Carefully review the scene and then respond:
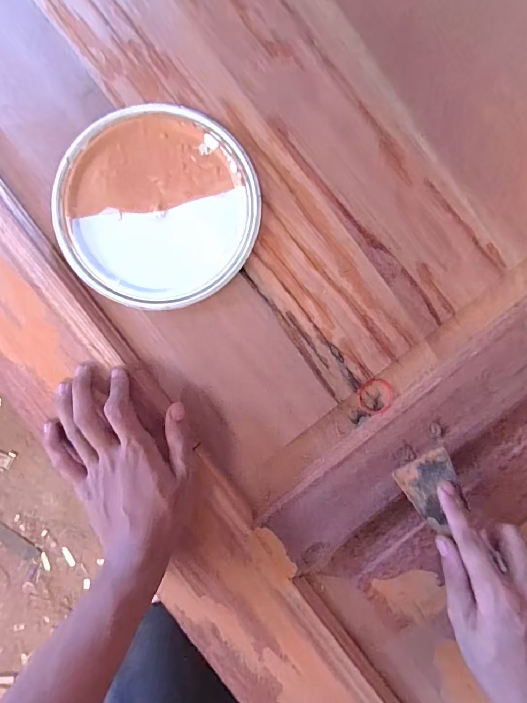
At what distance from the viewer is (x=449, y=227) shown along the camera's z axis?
14.65 inches

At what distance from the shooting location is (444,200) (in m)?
0.37

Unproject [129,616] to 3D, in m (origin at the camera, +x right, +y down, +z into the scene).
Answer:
(-0.096, 0.188, 0.284)

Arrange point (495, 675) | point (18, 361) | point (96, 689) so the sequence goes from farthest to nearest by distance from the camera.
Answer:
point (18, 361), point (495, 675), point (96, 689)

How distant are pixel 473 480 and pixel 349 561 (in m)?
0.14

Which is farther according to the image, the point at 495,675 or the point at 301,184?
the point at 301,184

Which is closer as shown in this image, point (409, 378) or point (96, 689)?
point (96, 689)

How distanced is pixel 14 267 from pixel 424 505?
41.4 cm

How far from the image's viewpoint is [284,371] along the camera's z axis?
366 mm

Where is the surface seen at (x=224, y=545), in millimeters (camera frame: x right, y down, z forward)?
(-35, 173, 356)

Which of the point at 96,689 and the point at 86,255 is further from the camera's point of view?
the point at 86,255

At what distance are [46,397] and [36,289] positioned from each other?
0.314ft

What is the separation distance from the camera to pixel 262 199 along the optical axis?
365mm

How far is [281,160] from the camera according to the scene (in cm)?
36.9

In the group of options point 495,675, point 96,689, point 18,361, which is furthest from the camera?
point 18,361

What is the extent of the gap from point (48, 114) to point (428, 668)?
2.023ft

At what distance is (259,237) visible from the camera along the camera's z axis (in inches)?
14.37

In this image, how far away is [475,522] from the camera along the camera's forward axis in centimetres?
36.7

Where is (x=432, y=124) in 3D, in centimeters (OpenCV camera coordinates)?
(15.7, -21.1, 37.1)

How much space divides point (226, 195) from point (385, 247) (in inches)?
6.07

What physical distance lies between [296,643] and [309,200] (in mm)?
404

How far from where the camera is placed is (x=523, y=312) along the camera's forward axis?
14.60 inches

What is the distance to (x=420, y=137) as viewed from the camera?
37.0 cm
